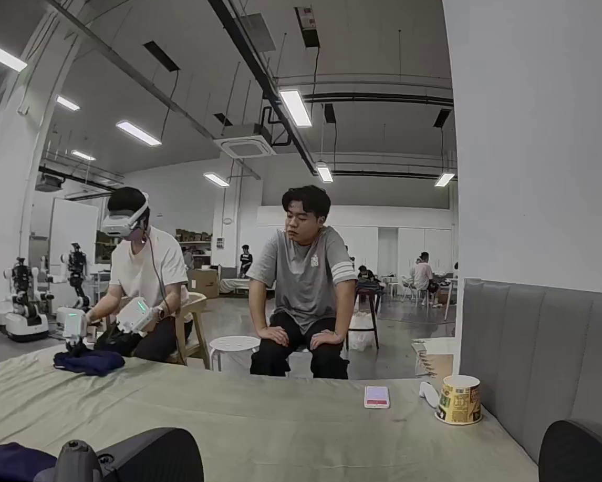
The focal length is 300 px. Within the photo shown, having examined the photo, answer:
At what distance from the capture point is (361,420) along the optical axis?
0.676m

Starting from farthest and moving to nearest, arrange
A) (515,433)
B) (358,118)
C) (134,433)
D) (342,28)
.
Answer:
(358,118), (342,28), (134,433), (515,433)

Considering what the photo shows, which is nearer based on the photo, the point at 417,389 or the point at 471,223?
the point at 417,389

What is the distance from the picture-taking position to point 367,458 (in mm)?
503

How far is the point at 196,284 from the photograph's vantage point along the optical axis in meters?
7.442

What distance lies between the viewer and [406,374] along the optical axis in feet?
7.570

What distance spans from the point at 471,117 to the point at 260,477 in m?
1.521

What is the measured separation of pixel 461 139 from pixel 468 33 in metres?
0.584

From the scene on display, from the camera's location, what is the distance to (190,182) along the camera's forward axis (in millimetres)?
9215

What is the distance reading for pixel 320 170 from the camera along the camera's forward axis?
25.738 ft

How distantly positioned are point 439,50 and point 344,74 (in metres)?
1.966

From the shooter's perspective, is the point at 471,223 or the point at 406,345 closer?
the point at 471,223

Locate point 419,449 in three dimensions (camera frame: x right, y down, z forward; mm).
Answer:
(243, 458, 509)

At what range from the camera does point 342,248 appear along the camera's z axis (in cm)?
143.3

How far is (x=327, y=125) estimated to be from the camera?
8025 millimetres

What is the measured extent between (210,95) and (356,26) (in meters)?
3.956

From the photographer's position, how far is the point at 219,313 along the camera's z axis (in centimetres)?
565.7

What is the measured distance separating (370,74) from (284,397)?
6.330m

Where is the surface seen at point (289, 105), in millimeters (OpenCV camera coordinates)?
(-255, -2147, 4520)

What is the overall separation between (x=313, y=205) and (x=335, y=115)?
703.2 cm

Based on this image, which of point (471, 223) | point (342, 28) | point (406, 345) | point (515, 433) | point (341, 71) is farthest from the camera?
point (341, 71)

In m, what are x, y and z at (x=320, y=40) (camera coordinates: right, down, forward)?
(0.158, -3.905, 5.061)

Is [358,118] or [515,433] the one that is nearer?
[515,433]
